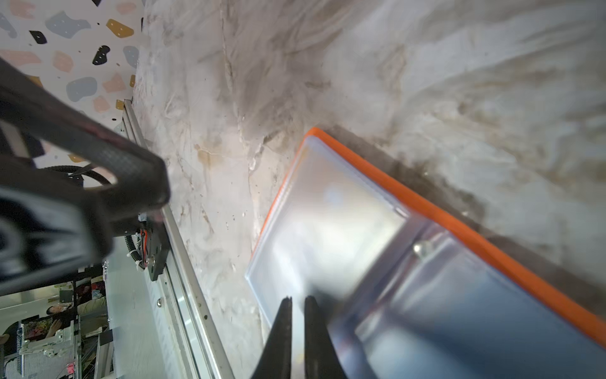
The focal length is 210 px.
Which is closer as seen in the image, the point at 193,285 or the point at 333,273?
the point at 333,273

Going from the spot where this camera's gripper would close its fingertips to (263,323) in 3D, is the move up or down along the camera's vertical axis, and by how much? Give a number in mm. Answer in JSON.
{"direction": "down", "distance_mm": 34}

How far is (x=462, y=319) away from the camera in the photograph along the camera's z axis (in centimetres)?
6.4

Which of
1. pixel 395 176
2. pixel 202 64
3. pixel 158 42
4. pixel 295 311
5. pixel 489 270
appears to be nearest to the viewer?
pixel 489 270

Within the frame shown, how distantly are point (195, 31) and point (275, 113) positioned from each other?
0.557ft

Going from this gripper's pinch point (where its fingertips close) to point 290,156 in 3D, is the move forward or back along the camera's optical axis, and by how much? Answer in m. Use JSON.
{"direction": "forward", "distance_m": 0.032}

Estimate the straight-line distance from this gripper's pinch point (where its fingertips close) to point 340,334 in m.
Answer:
0.02

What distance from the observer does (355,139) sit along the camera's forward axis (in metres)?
0.10

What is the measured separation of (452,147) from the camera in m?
0.07

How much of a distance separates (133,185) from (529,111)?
12.0 centimetres

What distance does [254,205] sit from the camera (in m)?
0.15

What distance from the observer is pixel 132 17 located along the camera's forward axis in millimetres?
423

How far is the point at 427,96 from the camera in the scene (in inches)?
3.11

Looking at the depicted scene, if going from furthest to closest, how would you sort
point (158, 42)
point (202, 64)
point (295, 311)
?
point (158, 42), point (202, 64), point (295, 311)

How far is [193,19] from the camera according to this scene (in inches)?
8.97

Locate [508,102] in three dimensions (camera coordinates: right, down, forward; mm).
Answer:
(64, -24, 64)

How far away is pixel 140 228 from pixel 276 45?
30.5cm

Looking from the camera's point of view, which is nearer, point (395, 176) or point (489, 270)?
point (489, 270)

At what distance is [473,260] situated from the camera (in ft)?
0.20

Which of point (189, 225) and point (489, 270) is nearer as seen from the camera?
point (489, 270)

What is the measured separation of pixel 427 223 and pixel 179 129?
26.9cm

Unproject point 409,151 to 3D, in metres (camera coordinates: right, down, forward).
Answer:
(0.043, -0.013, 0.083)

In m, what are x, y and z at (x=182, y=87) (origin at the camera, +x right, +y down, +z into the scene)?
(-0.136, -0.108, 0.247)

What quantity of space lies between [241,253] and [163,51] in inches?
11.90

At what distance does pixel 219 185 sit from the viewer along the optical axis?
0.18m

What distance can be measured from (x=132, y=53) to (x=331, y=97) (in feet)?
1.82

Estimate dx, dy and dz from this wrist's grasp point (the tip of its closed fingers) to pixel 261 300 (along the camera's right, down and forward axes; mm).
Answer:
(-21, 12, 32)
